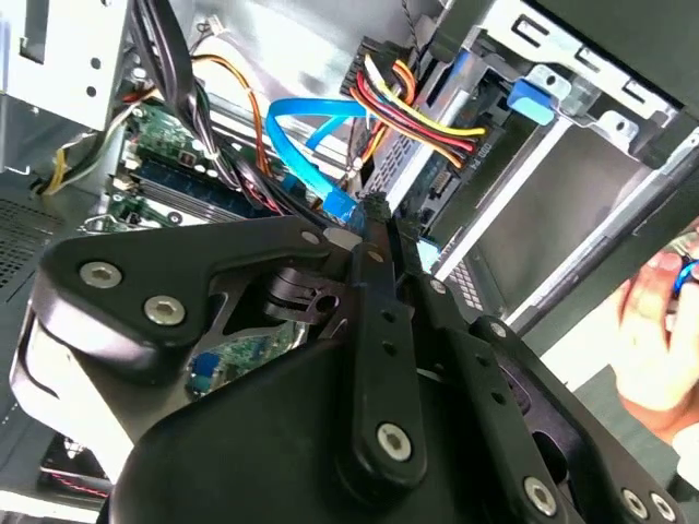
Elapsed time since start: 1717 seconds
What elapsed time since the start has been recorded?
The recorded elapsed time is 1717 seconds.
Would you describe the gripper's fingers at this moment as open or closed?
Closed or nearly closed
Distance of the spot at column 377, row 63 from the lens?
It's about 0.167 m away.
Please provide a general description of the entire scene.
A black robotic gripper with metal fasteners reaches into what appears to be the open metal case of a computer. Inside are green circuit boards, a flat blue cable and bundles of yellow, red, orange and black wires. Part of a person's hand is visible at the right edge.
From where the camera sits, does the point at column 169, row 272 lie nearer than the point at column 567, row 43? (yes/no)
yes
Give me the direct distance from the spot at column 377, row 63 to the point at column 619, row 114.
0.093 m or so.
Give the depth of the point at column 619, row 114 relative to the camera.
Approximately 0.160 m.
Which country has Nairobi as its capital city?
Kenya
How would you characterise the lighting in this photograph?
The lighting is bright, with some pale areas near the right and lower left edges appearing overexposed.
